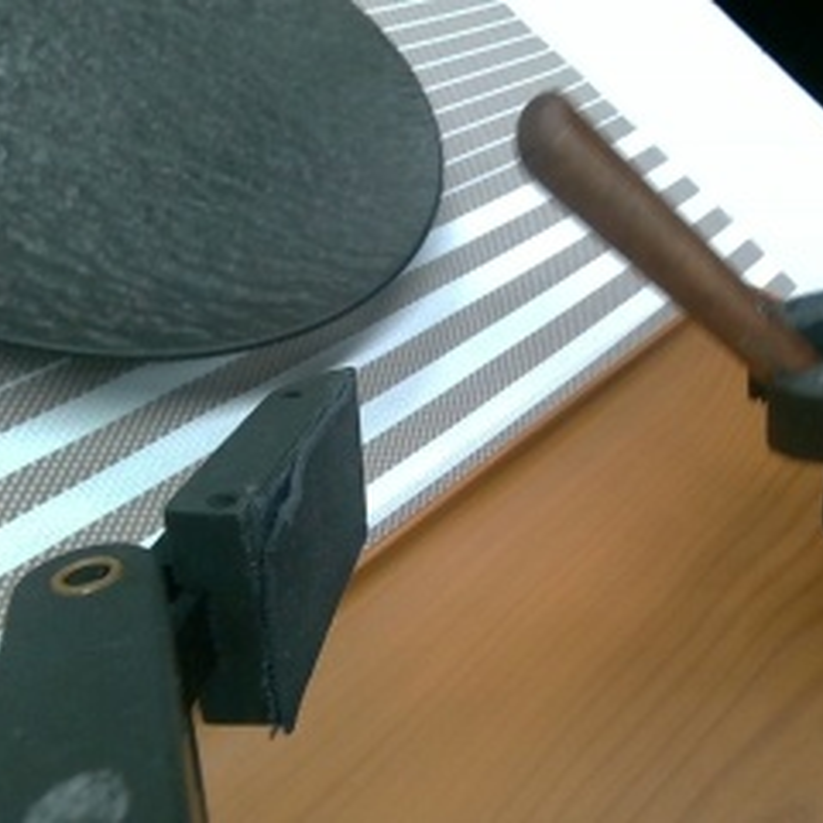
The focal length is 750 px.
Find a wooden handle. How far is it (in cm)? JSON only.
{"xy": [574, 162], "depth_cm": 11.5}
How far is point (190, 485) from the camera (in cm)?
7.3
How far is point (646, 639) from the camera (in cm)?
23.3
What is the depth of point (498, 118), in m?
0.340
